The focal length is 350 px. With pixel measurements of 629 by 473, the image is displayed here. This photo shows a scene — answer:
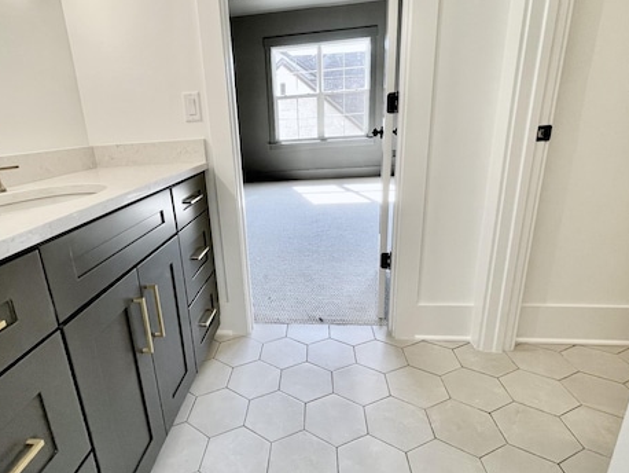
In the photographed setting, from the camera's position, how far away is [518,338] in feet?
5.77

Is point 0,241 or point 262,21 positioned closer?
point 0,241

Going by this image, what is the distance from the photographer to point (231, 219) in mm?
1582

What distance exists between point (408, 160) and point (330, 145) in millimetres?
4747

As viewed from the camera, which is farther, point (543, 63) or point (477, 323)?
point (477, 323)

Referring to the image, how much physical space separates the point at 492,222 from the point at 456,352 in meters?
0.59

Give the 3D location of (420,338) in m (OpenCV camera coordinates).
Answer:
(0.48, 0.48, 1.76)

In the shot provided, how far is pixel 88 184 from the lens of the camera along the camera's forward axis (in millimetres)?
1025

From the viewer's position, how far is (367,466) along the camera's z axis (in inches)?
43.5

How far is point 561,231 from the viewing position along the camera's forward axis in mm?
1607

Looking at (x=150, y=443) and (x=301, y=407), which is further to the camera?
(x=301, y=407)

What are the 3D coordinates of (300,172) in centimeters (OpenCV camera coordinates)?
(-31, -113, 625)

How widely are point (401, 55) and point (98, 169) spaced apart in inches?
52.7

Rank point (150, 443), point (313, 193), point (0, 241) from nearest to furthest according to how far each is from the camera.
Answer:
point (0, 241) → point (150, 443) → point (313, 193)

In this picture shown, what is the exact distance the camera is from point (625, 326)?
174 cm

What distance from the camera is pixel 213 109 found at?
1.44m

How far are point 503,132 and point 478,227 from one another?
0.39 meters

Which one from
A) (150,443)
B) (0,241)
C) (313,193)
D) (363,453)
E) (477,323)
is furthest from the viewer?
(313,193)

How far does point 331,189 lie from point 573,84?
4006 mm

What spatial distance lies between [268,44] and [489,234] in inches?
205

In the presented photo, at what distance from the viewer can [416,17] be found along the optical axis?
135cm

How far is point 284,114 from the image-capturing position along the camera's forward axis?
236 inches

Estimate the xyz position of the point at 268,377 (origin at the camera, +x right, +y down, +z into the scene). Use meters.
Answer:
(-0.20, 0.59, 1.46)
